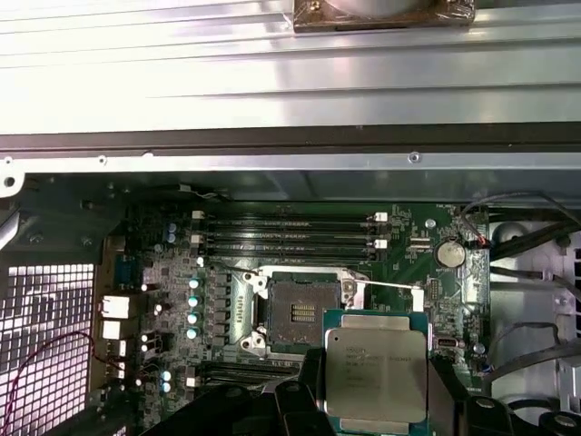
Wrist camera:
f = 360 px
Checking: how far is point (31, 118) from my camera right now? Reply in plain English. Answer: About 350 mm.
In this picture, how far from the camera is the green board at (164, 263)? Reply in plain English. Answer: Around 303 mm.
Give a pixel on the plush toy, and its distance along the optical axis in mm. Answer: I don't see the plush toy anywhere in the frame.
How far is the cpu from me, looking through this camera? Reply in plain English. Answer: 141 mm.
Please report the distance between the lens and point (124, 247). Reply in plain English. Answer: It's roughly 291 mm from the lens.
